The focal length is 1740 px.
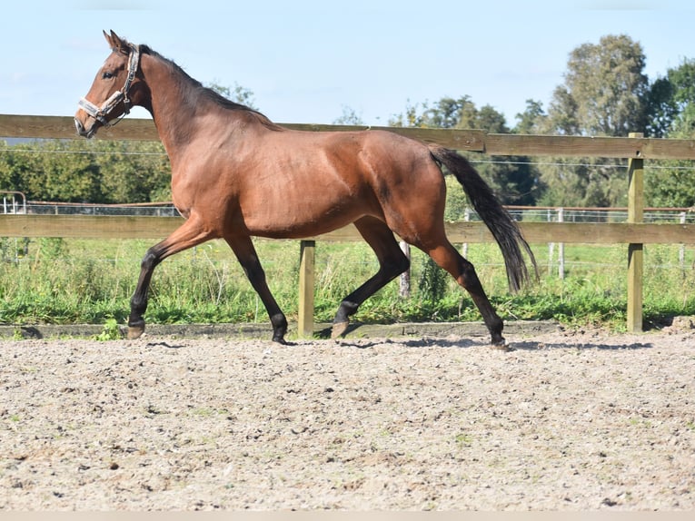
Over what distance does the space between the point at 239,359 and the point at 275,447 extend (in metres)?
3.57

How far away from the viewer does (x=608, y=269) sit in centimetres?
2336

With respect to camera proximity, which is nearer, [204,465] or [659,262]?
[204,465]

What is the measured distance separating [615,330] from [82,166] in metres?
17.6

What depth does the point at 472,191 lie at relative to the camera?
44.2ft

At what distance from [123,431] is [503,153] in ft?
26.1

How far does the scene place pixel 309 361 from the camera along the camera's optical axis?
11.6m

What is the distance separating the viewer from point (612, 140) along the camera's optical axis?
1608cm

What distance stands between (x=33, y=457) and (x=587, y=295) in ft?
35.2

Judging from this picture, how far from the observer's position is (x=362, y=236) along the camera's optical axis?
1455 cm

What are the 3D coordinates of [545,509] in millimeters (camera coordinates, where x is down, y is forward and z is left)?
(920, 6402, -730)

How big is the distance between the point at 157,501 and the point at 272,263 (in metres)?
14.0

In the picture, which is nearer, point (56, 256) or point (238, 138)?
point (238, 138)

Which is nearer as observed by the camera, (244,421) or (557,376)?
(244,421)

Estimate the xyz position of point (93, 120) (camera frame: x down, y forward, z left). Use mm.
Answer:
(-1080, 13360, 1957)

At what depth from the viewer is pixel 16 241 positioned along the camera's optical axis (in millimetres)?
18610

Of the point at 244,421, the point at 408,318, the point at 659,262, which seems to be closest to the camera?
the point at 244,421

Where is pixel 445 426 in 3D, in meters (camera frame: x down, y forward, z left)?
(0.84, 8.79, -0.50)

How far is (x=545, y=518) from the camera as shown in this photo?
6.15 m

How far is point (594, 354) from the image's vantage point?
12781mm

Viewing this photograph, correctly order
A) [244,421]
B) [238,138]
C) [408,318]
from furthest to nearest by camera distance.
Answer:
[408,318]
[238,138]
[244,421]

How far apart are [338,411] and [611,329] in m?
7.46

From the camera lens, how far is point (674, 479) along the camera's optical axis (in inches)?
278
